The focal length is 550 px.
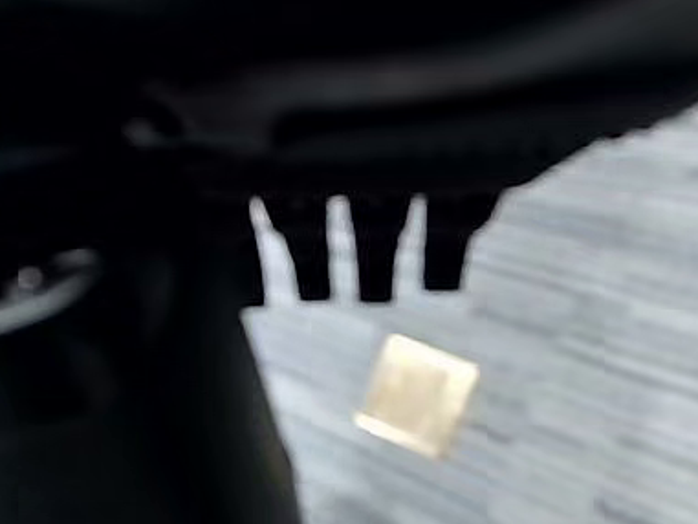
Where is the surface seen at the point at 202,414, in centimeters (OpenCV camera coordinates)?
(-1.7, 1.8, 6.6)

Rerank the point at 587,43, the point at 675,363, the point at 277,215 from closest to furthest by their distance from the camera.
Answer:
the point at 587,43 → the point at 277,215 → the point at 675,363

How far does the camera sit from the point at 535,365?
2.133 feet

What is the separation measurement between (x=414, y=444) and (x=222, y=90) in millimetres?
674

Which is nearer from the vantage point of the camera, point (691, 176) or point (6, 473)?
point (6, 473)

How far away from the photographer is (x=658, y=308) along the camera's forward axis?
624 mm

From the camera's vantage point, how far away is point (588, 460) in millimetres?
602

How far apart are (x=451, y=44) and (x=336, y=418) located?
0.706m

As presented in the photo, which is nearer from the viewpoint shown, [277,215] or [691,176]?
[277,215]

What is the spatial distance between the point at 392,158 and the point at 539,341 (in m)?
0.645

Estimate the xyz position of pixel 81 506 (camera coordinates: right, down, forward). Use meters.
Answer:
(-0.029, 0.027, 0.060)

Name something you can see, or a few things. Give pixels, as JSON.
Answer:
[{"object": "yellowish square", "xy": [416, 394]}]

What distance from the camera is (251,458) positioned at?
0.238ft

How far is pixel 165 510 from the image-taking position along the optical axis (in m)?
0.064

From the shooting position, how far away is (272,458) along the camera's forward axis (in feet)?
0.253

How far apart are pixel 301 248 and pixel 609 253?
0.614 m

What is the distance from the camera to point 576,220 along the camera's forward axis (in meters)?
0.684

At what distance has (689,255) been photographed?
630 millimetres
